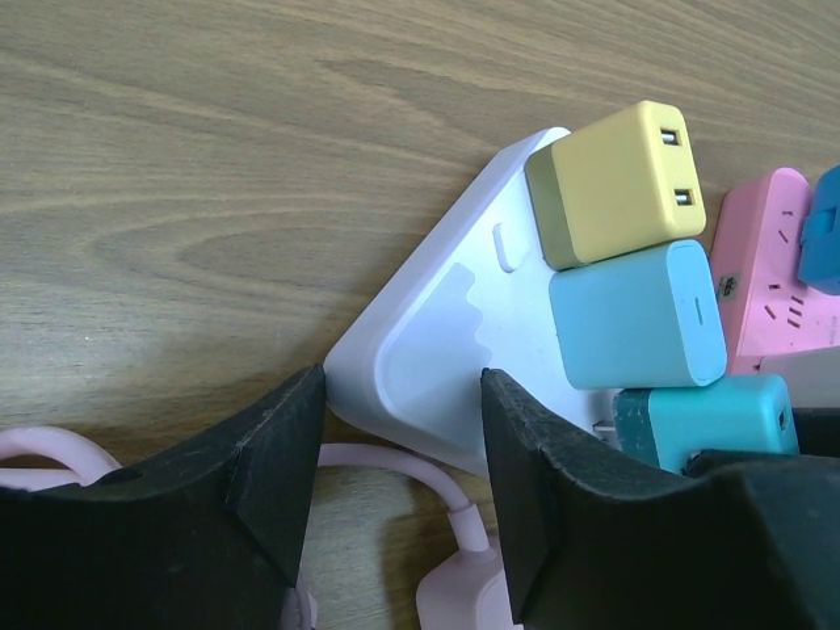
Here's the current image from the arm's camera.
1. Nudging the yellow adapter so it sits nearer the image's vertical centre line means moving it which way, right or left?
left
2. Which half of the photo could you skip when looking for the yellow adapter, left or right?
left
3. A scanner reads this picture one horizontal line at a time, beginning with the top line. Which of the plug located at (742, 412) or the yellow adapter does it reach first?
the yellow adapter
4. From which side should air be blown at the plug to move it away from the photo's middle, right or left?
left
